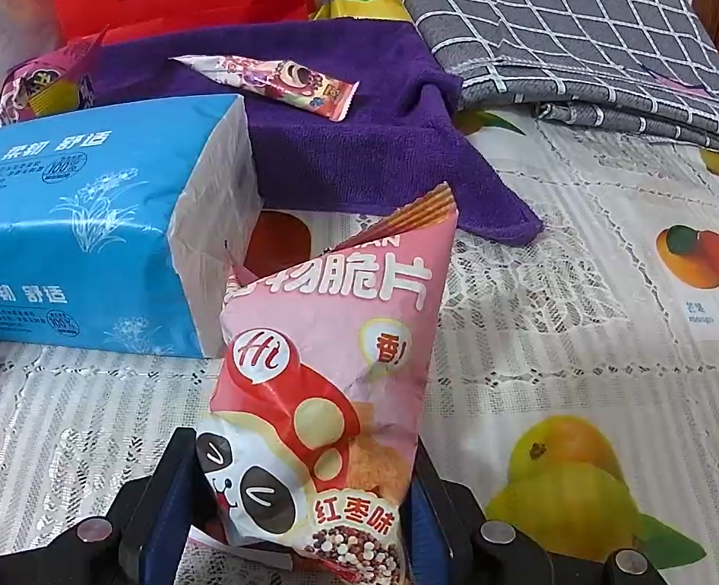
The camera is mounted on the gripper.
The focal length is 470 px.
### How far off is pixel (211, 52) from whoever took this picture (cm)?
about 33.2 cm

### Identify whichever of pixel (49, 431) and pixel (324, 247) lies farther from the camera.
pixel (324, 247)

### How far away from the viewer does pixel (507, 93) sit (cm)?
about 26.0 cm

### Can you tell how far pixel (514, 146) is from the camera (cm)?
about 25.1 cm

